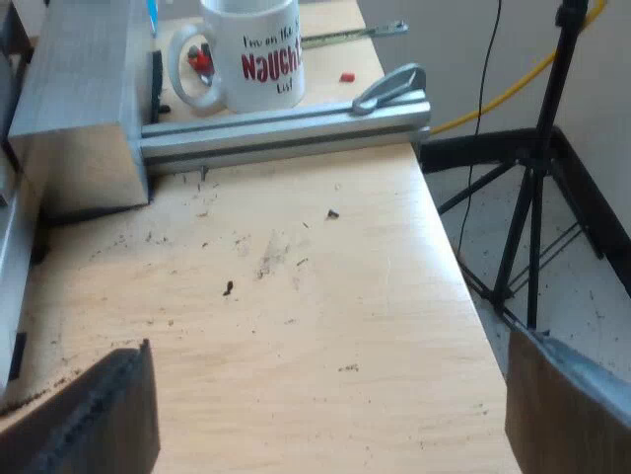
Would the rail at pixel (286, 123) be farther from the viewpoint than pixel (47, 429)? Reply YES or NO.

YES

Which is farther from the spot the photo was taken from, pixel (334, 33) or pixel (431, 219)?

pixel (334, 33)

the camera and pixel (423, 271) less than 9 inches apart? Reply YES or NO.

NO

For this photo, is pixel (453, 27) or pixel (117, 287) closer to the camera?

pixel (117, 287)

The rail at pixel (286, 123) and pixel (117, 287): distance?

7.5 inches

